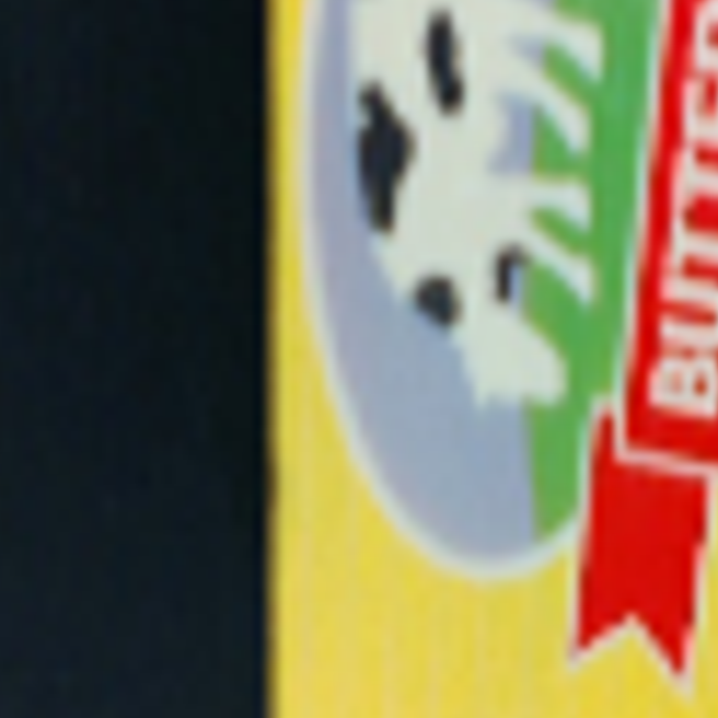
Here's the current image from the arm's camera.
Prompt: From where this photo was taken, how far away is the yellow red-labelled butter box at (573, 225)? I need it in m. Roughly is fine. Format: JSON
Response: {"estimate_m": 0.08}

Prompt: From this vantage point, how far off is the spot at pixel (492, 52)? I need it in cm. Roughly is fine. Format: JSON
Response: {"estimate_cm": 8}

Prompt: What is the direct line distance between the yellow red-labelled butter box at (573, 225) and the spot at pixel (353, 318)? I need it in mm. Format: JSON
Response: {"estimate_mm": 14}

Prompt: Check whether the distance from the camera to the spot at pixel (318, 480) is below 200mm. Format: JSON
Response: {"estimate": true}

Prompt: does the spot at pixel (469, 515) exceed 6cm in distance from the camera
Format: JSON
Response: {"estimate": true}

